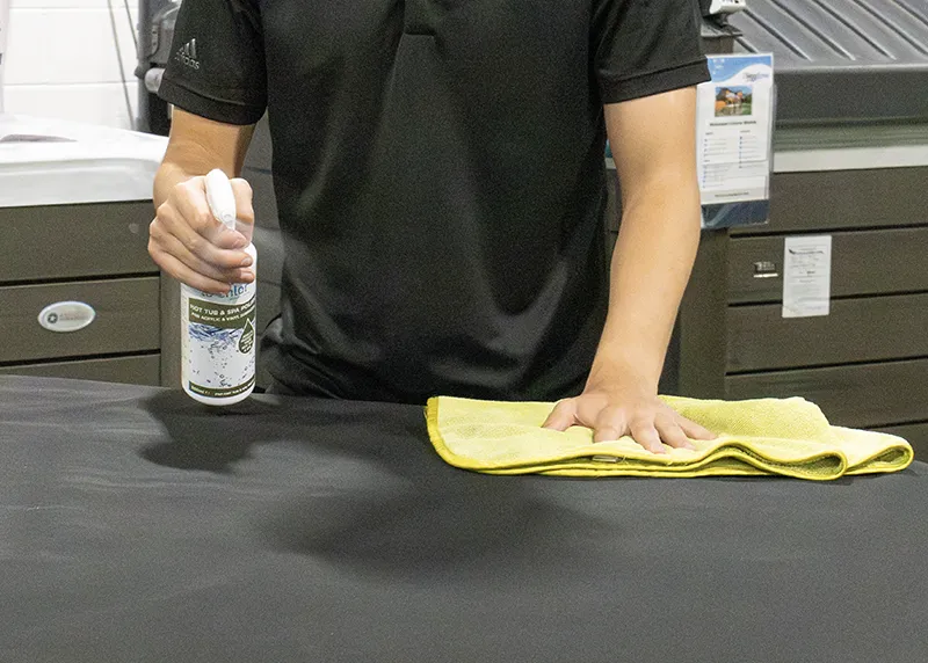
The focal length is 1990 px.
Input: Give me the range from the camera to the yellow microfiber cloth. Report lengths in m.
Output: 1.67
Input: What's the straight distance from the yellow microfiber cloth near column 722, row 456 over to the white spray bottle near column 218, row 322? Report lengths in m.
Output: 0.45
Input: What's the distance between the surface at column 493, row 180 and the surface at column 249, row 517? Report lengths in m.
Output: 0.51
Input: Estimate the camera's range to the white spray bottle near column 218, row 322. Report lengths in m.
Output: 1.72
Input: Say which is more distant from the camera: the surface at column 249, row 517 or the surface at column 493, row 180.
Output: surface at column 493, row 180
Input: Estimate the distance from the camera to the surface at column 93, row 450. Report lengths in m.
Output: 1.73
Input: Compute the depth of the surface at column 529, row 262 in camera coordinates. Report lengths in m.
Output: 1.96
